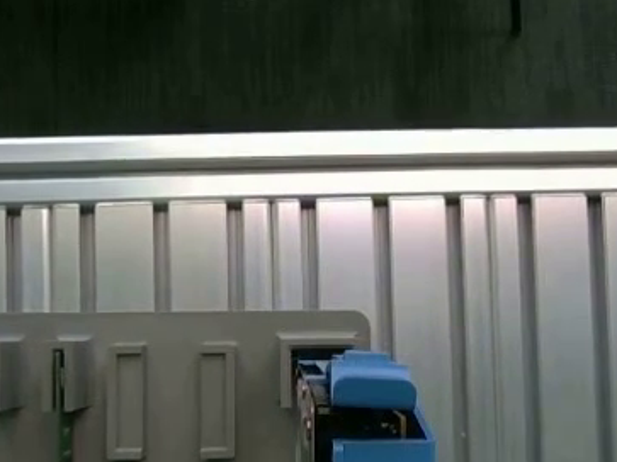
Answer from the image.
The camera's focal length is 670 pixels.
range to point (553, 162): 38 centimetres
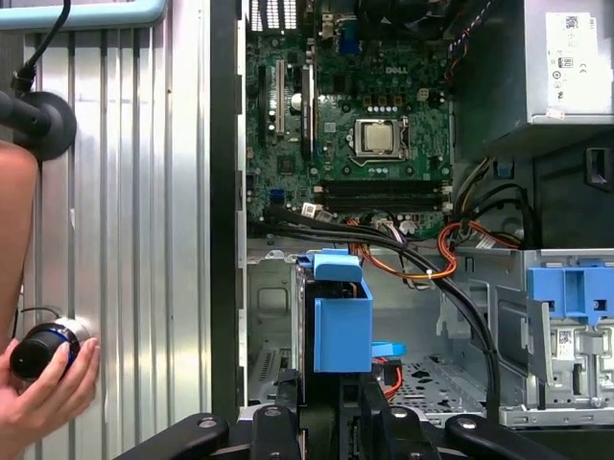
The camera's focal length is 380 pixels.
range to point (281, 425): 10 centimetres
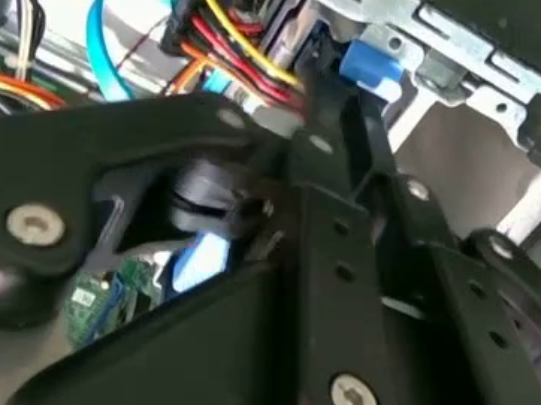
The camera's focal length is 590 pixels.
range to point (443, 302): 9 centimetres
